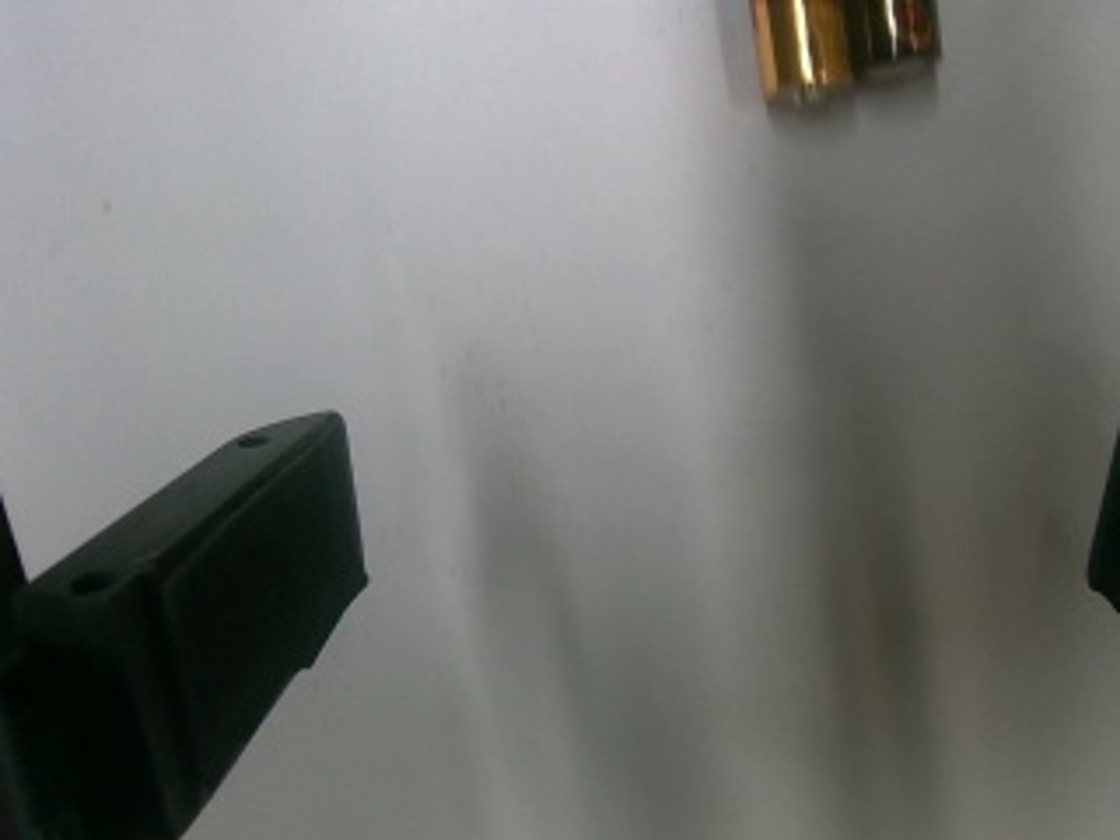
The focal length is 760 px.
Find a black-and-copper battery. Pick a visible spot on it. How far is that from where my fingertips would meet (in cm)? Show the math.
Where the fingertips would meet: at (720, 463), depth: about 11.2 cm
Black-and-copper battery: at (806, 68), depth: about 11.3 cm
Ahead = object depth - fingertip depth = 11.3 - 11.2 = 0.1 cm
Right of the fingertips: about 1.3 cm
Down from the fingertips: about -5.9 cm
Total distance = sqrt(ahead^2 + right^2 + down^2) = sqrt(0.1^2 + 1.3^2 + (-5.9)^2) = 6.0 cm
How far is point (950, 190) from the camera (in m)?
0.13
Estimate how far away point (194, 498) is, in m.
0.07
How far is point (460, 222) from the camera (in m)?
0.12
